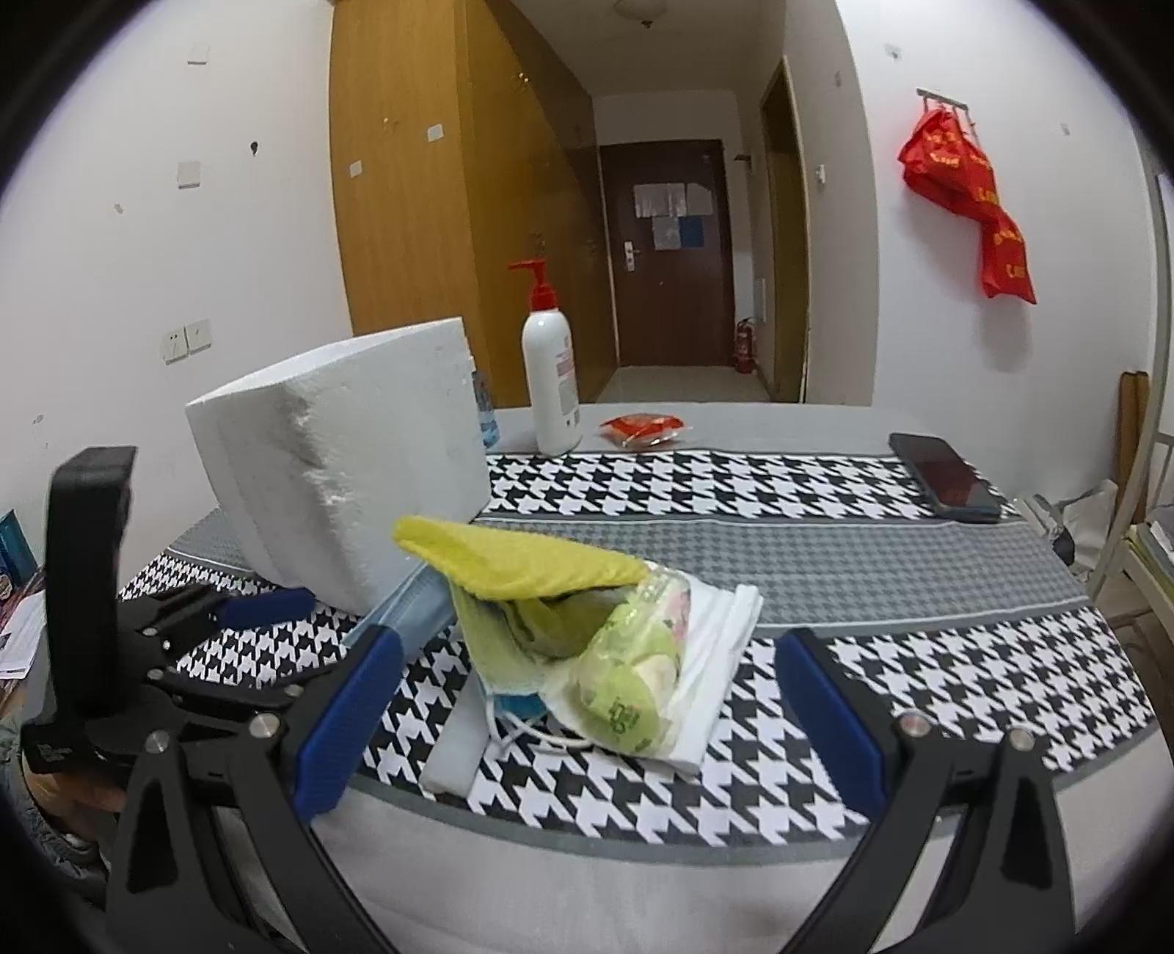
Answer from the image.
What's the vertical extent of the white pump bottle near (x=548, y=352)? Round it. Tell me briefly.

It stands 15 cm high.

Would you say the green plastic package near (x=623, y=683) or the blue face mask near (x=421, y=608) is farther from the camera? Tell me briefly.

The blue face mask is further away.

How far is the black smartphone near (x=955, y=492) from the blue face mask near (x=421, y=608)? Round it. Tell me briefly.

Close to 42 cm.

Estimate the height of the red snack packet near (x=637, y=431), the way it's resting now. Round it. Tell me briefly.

Its top is 3 cm up.

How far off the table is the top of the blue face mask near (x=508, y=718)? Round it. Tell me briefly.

It reaches 3 cm.

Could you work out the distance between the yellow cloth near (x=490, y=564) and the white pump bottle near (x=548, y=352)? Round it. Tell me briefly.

roughly 31 cm

